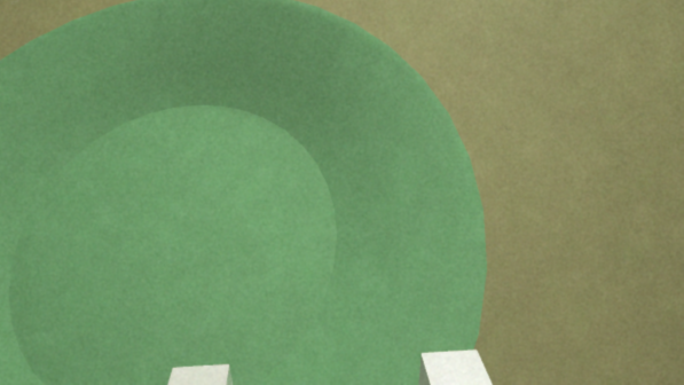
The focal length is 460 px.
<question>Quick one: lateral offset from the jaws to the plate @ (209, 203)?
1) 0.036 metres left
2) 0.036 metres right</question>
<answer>1) 0.036 metres left</answer>
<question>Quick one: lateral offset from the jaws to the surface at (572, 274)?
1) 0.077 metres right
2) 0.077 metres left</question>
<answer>1) 0.077 metres right</answer>
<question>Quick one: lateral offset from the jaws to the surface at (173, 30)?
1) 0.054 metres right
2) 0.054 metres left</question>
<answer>2) 0.054 metres left</answer>
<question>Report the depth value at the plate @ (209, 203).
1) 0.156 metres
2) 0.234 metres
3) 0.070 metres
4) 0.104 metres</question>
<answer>1) 0.156 metres</answer>
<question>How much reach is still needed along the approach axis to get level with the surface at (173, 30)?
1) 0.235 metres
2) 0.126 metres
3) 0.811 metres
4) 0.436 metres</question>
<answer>2) 0.126 metres</answer>
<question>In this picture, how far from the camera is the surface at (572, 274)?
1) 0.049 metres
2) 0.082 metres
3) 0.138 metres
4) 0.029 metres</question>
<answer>3) 0.138 metres</answer>
